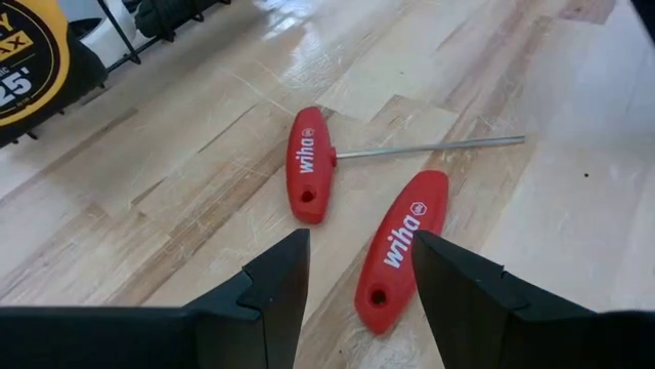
> Please find the distance between the yellow tape measure near <26, 72> and the gripper's fingertips.
0.165 meters.
